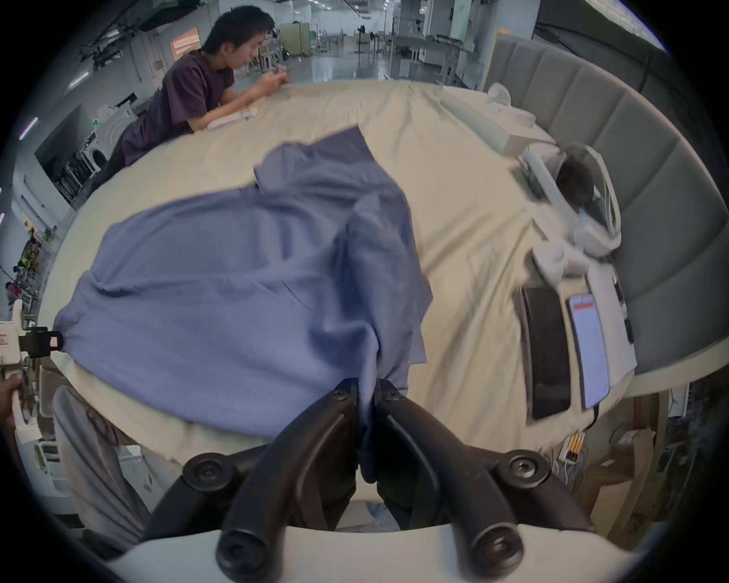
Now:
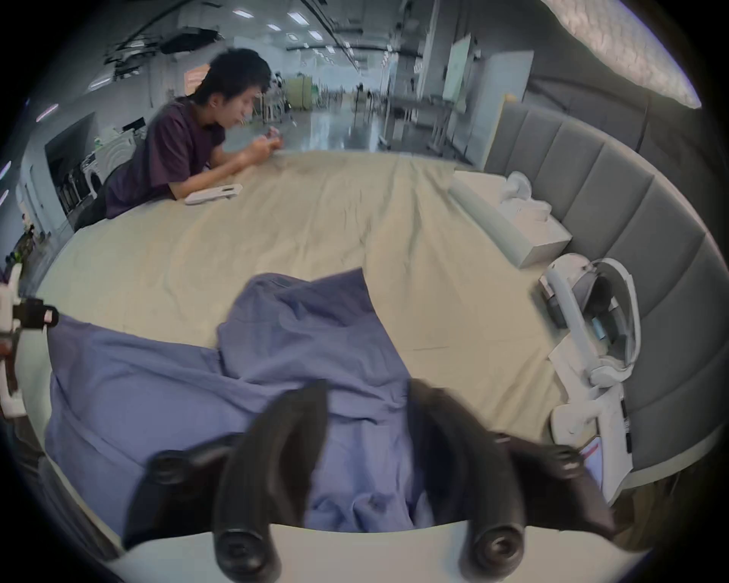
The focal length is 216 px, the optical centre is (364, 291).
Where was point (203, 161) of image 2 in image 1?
[217, 99]
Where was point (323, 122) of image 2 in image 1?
[325, 66]
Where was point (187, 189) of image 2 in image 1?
[206, 121]
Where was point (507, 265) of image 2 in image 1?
[489, 150]
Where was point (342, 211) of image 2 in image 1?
[345, 114]
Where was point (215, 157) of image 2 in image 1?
[226, 97]
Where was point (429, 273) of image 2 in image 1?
[415, 144]
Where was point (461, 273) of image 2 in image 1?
[444, 147]
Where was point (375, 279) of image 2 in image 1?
[370, 146]
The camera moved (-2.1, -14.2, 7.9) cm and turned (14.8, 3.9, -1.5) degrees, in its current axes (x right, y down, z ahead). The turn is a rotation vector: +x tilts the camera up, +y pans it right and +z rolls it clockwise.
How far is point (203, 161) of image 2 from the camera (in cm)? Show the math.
Match in image 1: (217, 99)
Lens distortion: too large to triangulate
Estimated depth ≈ 50.4 cm
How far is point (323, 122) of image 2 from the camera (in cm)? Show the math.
Match in image 1: (325, 66)
Lens distortion: too large to triangulate
Estimated depth ≈ 347.1 cm
